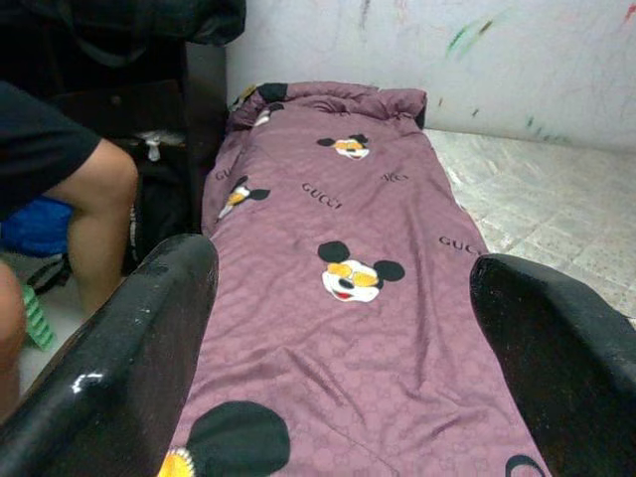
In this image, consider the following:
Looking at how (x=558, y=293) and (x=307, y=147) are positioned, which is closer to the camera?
(x=558, y=293)

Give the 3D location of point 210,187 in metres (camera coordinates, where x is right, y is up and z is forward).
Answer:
(-0.294, 0.134, 1.088)

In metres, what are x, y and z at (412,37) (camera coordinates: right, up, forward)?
(0.265, 0.568, 1.145)

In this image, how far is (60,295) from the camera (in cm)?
104.9

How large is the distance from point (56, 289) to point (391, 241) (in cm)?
90.5

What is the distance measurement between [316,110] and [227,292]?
28.32 inches

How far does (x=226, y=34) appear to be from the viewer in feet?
2.82

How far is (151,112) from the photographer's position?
0.92 m

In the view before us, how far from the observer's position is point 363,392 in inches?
17.80

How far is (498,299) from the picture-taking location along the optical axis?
0.09 meters

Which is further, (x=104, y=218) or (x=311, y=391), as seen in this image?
(x=104, y=218)

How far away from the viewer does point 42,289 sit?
104.2 centimetres

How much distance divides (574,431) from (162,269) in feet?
0.25

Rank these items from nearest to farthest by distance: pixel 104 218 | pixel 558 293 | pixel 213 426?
pixel 558 293, pixel 213 426, pixel 104 218

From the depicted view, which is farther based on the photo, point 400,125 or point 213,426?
point 400,125

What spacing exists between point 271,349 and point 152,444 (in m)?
0.43

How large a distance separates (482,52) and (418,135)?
333 mm

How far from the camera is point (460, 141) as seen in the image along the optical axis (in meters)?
1.20

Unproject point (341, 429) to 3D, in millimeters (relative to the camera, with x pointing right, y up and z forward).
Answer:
(22, -197, 412)

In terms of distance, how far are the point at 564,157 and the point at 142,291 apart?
1382mm

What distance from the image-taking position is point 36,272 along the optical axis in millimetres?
1053

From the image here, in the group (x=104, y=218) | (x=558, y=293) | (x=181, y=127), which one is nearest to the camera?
(x=558, y=293)

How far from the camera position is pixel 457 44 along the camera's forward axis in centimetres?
115.3
